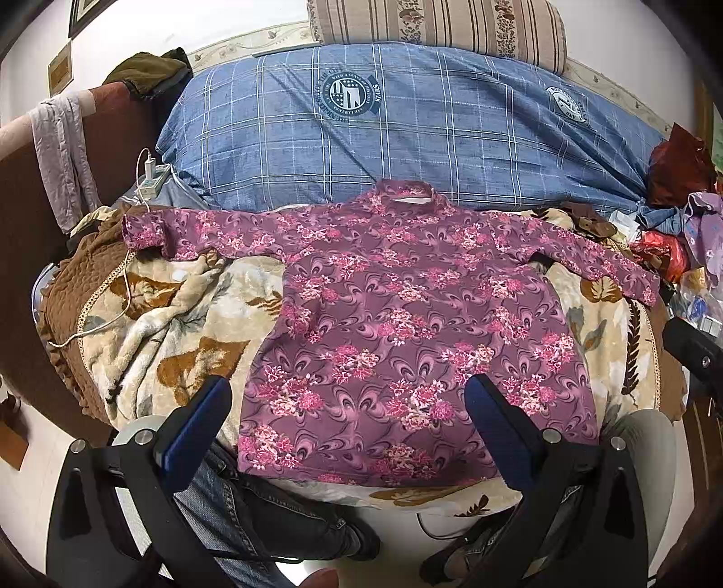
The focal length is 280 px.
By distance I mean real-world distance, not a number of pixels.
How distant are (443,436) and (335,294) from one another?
237 millimetres

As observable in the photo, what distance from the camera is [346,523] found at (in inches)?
14.65

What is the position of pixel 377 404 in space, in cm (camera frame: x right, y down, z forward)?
(3.1, 11.1, 27.2)

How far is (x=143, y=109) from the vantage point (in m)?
0.520

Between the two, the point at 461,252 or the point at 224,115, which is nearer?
the point at 461,252

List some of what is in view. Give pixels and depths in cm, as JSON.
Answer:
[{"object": "floral shirt", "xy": [407, 335], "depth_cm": 31.3}, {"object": "leaf-patterned blanket", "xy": [190, 344], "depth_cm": 35.4}]

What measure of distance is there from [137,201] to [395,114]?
0.640m

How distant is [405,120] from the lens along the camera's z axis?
20.25 inches

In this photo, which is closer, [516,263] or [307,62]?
[516,263]

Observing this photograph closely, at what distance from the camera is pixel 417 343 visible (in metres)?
0.301

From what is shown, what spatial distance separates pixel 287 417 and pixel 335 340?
110mm

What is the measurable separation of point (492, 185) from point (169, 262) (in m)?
0.688

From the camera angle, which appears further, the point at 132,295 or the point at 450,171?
the point at 450,171

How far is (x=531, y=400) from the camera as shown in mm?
257

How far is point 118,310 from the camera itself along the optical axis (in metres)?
0.336

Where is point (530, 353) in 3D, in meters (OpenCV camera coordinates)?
(0.239, 0.075, 0.301)

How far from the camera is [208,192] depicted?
0.592 meters

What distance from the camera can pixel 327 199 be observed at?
596 millimetres
